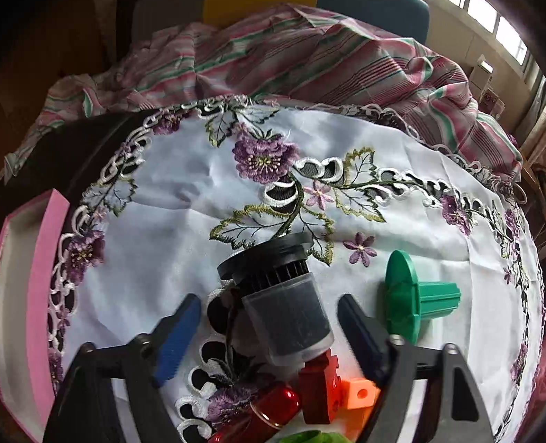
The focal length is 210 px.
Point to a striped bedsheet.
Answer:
(308, 48)

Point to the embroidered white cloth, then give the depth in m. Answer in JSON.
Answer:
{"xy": [190, 189], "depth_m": 0.166}

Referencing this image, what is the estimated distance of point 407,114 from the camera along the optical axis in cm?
25.1

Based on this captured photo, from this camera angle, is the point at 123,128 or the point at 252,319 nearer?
the point at 252,319

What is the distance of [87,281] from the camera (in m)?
0.126

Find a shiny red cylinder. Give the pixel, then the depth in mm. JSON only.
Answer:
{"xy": [270, 411], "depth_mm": 83}

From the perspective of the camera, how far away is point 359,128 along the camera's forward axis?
0.733ft

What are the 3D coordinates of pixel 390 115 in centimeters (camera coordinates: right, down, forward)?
(17.3, -16.0, 25.2)

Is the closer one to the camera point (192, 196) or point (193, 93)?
point (192, 196)

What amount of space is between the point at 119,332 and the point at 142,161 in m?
0.171

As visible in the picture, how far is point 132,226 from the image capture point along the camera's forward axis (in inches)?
6.00

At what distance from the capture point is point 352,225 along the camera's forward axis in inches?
6.21

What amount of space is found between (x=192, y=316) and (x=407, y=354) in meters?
0.099

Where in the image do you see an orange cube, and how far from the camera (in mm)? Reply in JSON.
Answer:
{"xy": [360, 393], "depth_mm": 92}

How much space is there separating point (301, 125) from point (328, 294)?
18.4 centimetres

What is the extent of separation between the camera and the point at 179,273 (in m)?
0.135

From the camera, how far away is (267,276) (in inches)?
4.04

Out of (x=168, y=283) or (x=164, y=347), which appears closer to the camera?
(x=164, y=347)

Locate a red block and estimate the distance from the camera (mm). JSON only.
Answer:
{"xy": [320, 390], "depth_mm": 86}

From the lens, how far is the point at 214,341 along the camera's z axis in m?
0.118

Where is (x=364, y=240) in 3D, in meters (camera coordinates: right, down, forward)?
(0.072, 0.014, 0.154)

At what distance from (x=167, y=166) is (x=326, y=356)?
207 millimetres
